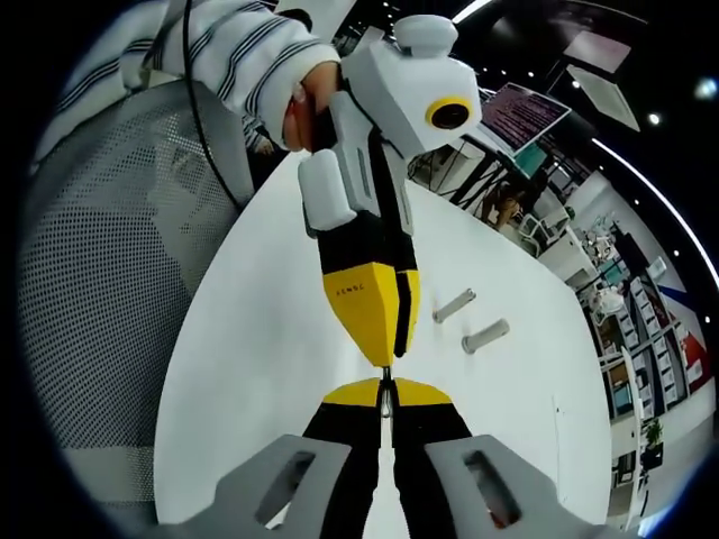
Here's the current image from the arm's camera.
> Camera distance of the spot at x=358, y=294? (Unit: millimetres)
98 mm
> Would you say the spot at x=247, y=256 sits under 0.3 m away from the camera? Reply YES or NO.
YES
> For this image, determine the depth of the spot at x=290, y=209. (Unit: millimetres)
286 mm
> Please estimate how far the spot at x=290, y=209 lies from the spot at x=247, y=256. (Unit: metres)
0.096 m
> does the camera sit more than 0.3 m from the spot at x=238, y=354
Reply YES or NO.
NO
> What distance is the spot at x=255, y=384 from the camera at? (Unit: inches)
6.2 in
